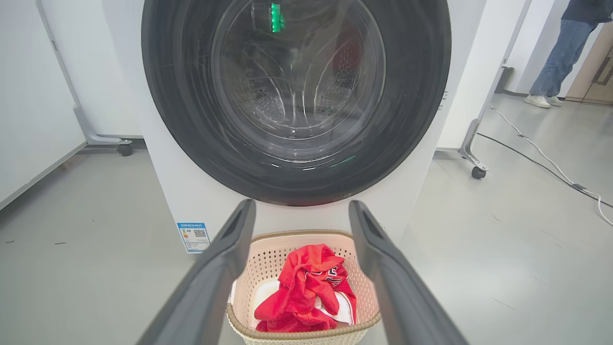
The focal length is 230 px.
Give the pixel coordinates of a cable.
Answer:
(543, 155)

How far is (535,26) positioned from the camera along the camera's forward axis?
232.5cm

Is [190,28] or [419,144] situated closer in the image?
[190,28]

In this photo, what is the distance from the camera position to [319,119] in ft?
1.521

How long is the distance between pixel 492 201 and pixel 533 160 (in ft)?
2.195

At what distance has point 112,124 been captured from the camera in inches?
39.34

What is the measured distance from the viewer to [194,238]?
0.571m

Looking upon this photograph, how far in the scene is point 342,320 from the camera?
1.527ft

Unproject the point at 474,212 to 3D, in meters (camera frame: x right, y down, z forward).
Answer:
(0.614, 0.096, 0.852)

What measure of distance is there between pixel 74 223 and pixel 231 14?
0.784 metres

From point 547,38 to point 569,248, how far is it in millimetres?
2927

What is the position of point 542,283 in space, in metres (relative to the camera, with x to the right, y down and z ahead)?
(0.636, 0.262, 0.607)

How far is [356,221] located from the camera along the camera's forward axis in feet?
0.304

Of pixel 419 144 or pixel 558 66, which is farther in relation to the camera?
pixel 558 66

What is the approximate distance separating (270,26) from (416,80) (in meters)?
0.247

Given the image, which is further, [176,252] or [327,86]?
[176,252]

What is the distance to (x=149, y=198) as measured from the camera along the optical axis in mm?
811

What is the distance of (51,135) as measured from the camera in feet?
2.646

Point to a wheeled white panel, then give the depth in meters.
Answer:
(483, 72), 0.926 meters
